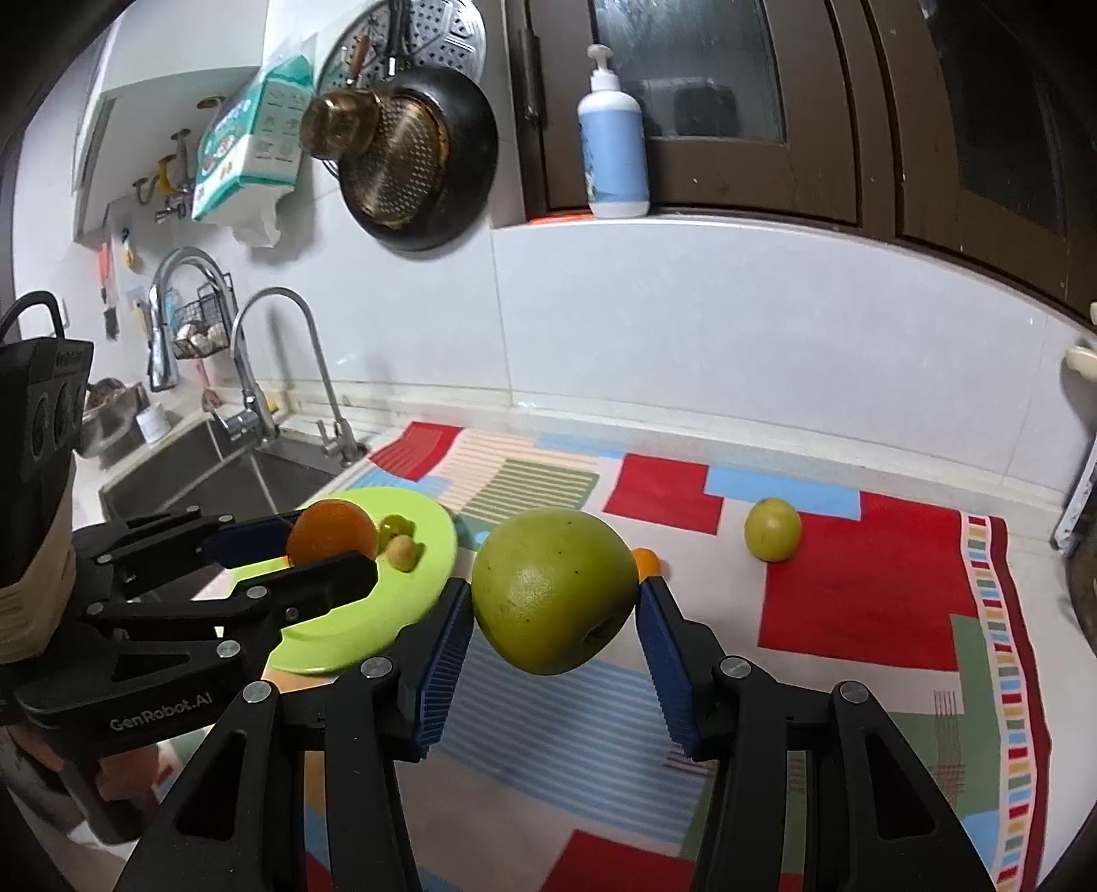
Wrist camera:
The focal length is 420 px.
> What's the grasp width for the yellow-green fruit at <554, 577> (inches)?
1.8 inches
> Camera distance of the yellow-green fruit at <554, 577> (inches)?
4.0 inches
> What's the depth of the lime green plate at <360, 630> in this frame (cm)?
26.8 centimeters
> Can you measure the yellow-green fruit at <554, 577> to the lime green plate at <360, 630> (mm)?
236 millimeters
